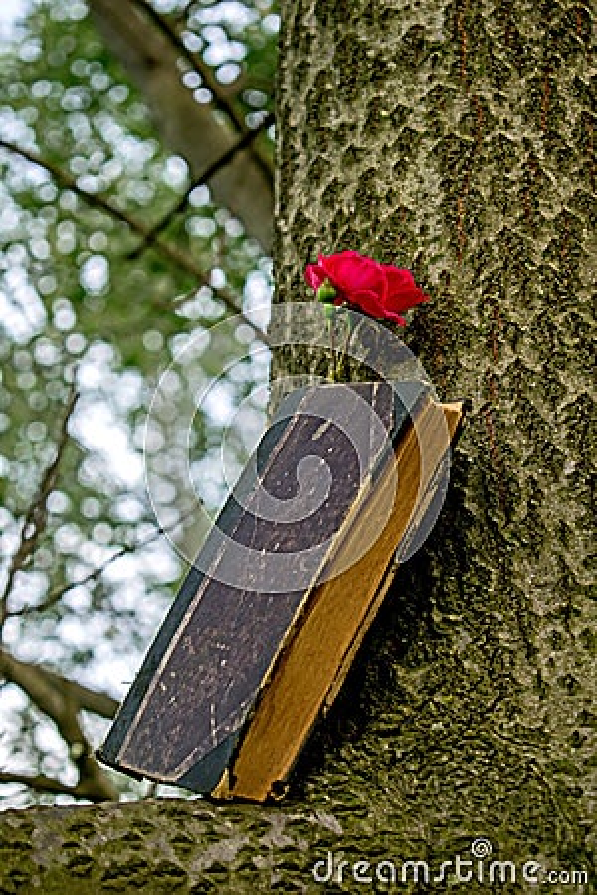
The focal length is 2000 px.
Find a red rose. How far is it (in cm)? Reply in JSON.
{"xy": [365, 285], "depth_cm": 96.2}
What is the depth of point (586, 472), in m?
0.99
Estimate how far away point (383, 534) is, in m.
0.93
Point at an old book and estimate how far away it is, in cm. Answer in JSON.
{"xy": [287, 589], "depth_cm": 91.3}
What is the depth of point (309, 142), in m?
1.12
